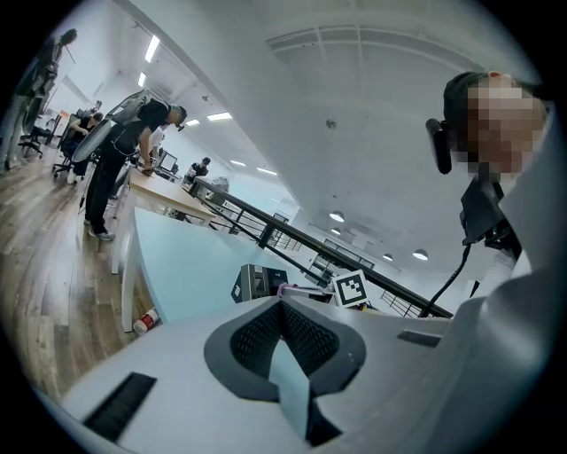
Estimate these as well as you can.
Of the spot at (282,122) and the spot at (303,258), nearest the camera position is the spot at (282,122).
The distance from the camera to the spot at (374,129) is 206 cm.
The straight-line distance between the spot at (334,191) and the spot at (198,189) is 417 cm.
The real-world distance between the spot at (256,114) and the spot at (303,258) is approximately 625 cm.
